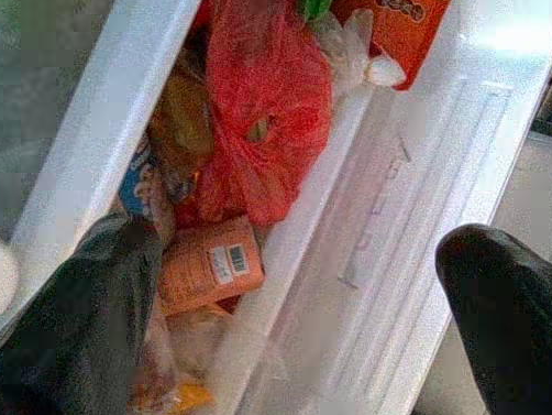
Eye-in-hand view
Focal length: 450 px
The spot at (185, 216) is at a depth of thirty-two centimetres.
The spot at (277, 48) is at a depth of twenty-six centimetres.
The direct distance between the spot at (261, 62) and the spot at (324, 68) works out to four centimetres.
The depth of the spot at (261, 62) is twenty-six centimetres.
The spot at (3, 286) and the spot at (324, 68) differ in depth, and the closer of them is the spot at (3, 286).
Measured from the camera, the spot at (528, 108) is fifty-eight centimetres away.
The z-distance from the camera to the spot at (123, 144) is sixteen centimetres.
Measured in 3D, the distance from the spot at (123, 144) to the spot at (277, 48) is fourteen centimetres.
